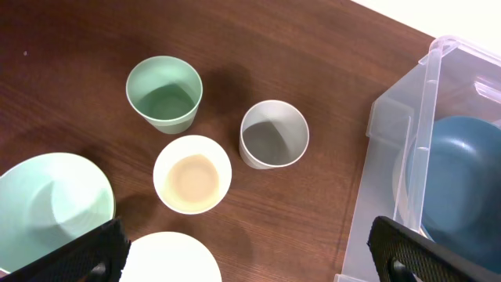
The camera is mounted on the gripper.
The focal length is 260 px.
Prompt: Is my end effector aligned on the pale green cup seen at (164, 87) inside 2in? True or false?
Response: False

